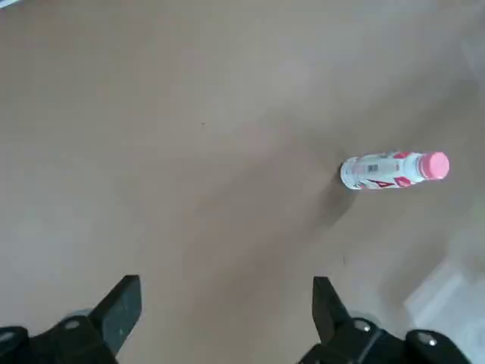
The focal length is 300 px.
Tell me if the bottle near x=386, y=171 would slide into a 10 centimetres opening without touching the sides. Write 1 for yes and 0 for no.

1

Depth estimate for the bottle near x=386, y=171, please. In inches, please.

Its depth is about 19.4 inches.

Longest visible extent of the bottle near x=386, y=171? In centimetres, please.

It's about 19.8 centimetres long.

